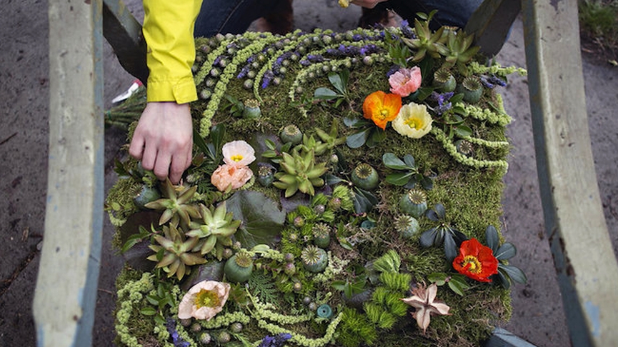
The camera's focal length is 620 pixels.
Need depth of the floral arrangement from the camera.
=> 72.4 cm
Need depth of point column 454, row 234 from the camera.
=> 72.0 cm
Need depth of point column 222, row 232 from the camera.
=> 69.4 cm
